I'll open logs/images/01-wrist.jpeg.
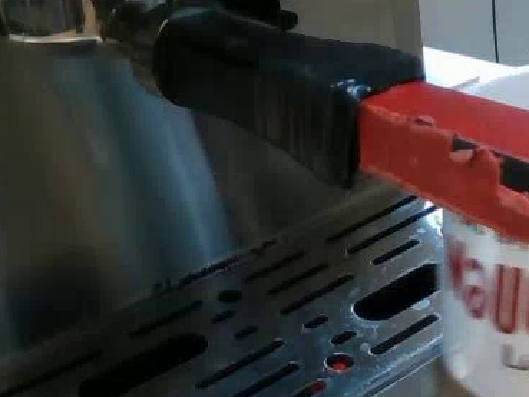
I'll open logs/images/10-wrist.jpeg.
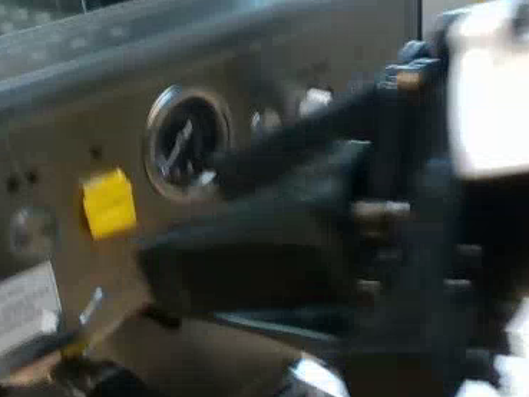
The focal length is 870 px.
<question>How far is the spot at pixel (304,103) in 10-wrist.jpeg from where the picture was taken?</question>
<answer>Roughly 39.2 centimetres.</answer>
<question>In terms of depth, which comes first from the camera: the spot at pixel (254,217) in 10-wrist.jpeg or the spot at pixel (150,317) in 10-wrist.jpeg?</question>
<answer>It's the spot at pixel (254,217) in 10-wrist.jpeg.</answer>
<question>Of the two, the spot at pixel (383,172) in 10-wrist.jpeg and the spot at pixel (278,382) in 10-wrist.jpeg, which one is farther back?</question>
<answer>That's the spot at pixel (278,382) in 10-wrist.jpeg.</answer>
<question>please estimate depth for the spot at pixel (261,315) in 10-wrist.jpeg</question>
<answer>About 22.5 centimetres.</answer>
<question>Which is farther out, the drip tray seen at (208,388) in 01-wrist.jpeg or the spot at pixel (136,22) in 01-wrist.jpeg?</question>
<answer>The drip tray seen at (208,388) in 01-wrist.jpeg, by depth.</answer>
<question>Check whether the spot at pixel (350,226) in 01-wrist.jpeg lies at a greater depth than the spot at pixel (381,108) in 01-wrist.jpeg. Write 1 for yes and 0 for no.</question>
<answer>1</answer>
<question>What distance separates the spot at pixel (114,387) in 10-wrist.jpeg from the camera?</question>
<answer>Roughly 33.7 centimetres from the viewpoint.</answer>
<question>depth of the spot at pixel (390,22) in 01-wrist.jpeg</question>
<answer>About 41.8 centimetres.</answer>
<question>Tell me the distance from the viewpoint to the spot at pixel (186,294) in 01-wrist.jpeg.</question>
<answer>The camera is 38.0 centimetres from the spot at pixel (186,294) in 01-wrist.jpeg.</answer>
